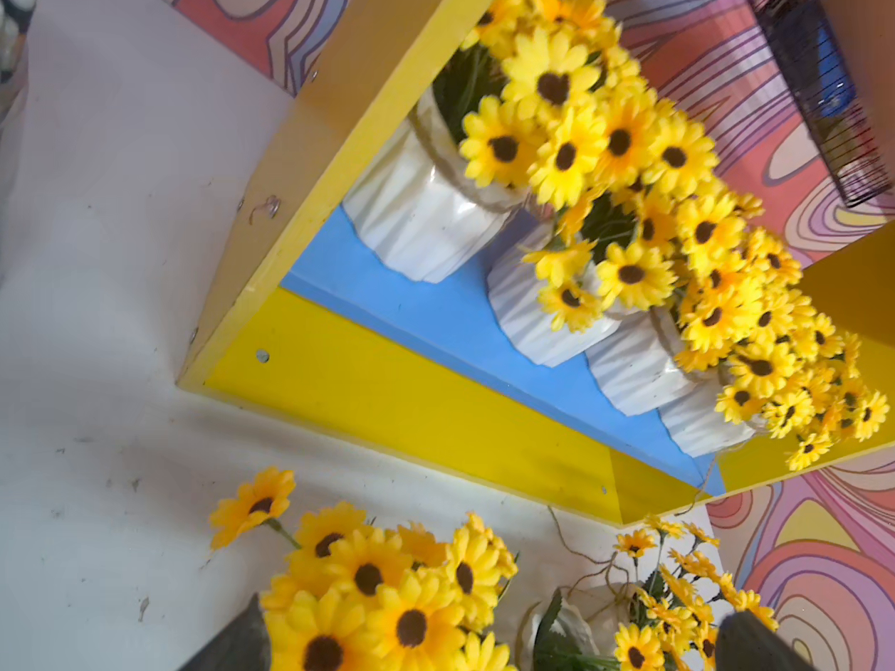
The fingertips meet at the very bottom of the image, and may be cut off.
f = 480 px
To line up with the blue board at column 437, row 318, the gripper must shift left.
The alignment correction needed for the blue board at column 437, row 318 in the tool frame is 3.3 cm to the left and 2.3 cm down.
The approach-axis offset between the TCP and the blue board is 22.0 cm.
